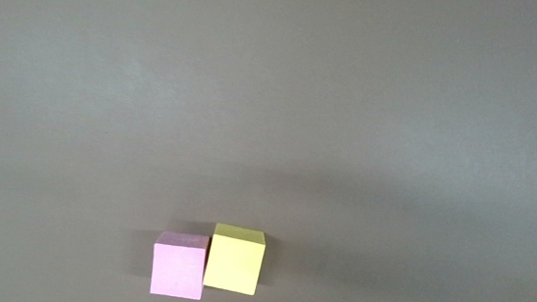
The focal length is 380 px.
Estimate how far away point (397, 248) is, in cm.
48.4
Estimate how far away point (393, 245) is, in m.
0.483
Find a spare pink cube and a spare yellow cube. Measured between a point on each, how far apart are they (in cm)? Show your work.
Spare pink cube: at (180, 267), depth: about 43.6 cm
Spare yellow cube: at (234, 258), depth: about 43.2 cm
Difference in the image plane: about 6.3 cm
Depth difference = 43.6 - 43.2 = 0.4 cm
Distance = sqrt(difference in the image plane^2 + depth difference^2) = sqrt(6.3^2 + 0.4^2) = 6.3 cm
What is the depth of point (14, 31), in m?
0.451
